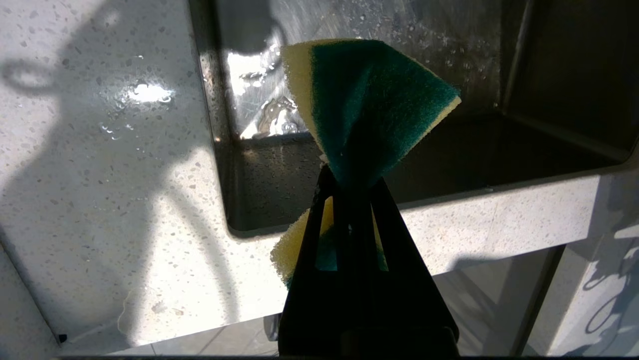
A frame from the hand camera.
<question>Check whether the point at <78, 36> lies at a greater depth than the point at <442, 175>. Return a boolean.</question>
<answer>False</answer>
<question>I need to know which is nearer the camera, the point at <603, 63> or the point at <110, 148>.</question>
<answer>The point at <110, 148>.</answer>
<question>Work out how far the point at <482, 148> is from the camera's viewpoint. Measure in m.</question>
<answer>0.461 meters.</answer>
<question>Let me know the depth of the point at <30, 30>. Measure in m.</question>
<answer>0.194 meters.</answer>
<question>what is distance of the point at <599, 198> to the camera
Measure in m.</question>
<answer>0.415 meters.</answer>
